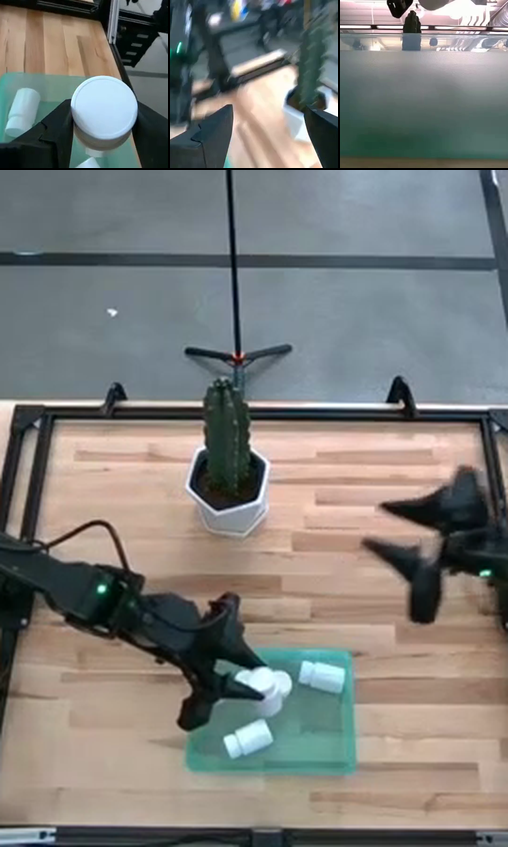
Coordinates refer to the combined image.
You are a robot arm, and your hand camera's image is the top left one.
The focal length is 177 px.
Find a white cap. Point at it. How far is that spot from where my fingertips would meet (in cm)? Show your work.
Where the fingertips would meet: at (104, 110), depth ≈ 11.0 cm
White cap: at (103, 113), depth ≈ 9.0 cm
Forward = object depth - fingertip depth = 9.0 - 11.0 = -2.0 cm
Right of the fingertips ≈ -0.3 cm
Down from the fingertips ≈ -0.2 cm
Total distance = √(forward² + right² + down²) = √((-2.0)² + (-0.3)² + (-0.2)²) = 2.0 cm
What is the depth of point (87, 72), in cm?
41.6
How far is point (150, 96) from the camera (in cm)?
179.4
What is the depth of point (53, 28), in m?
0.484
